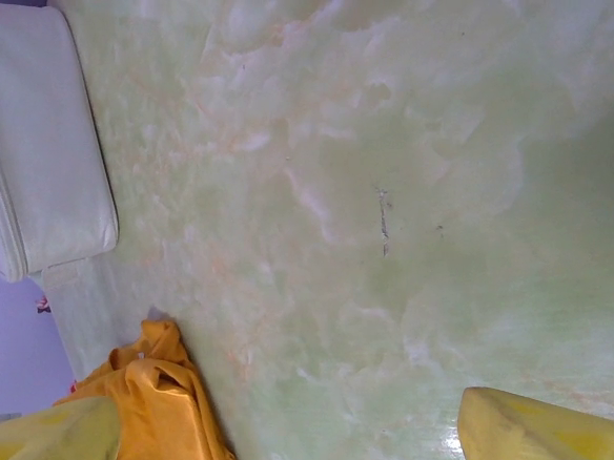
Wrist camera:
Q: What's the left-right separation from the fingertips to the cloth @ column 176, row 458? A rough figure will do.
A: left 94mm
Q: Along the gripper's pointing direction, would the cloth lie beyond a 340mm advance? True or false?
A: false
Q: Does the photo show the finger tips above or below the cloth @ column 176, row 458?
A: above
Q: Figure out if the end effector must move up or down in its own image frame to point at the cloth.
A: down
